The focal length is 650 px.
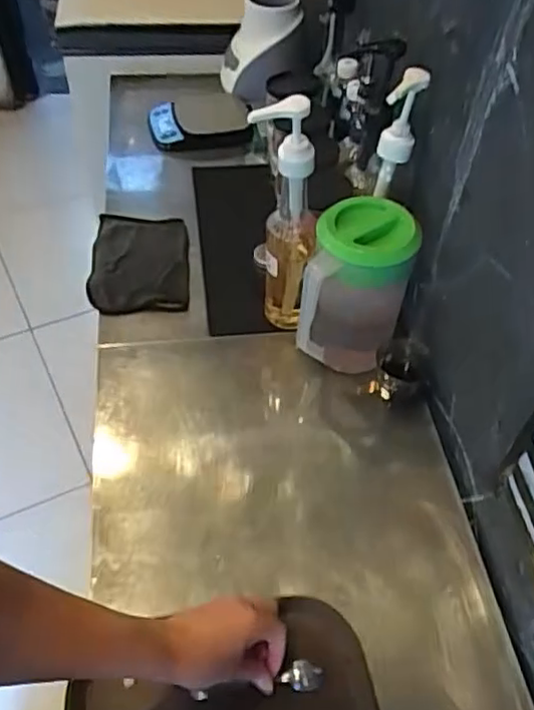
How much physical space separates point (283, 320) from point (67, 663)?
1.965 ft

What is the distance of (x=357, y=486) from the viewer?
0.827m

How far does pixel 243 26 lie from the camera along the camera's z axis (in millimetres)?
1443

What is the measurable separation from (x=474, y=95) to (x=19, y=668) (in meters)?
0.681

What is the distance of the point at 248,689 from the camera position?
2.114ft

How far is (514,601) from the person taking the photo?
0.673 m

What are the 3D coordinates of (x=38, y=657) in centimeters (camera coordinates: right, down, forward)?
(-16.6, 22.0, 46.4)

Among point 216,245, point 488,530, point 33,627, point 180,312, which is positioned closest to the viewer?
point 33,627

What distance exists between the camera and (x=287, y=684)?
64.4cm

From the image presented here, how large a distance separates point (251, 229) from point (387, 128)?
0.544 metres

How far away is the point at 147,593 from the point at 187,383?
0.996 feet

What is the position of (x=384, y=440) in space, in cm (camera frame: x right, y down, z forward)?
(16.3, 11.9, 88.2)

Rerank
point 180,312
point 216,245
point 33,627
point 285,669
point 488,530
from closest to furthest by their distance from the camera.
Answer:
point 33,627
point 285,669
point 488,530
point 180,312
point 216,245

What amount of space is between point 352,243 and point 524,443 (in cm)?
30.4

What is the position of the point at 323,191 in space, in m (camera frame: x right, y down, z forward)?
(0.085, -0.244, 0.976)

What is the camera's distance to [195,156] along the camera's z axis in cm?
131.0

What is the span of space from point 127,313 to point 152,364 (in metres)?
0.115

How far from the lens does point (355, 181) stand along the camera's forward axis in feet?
3.104

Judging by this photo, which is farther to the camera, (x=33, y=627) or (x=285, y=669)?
(x=285, y=669)

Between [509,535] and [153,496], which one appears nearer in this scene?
[509,535]

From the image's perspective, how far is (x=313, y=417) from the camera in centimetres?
92.3

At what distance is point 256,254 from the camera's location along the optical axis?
0.979 m
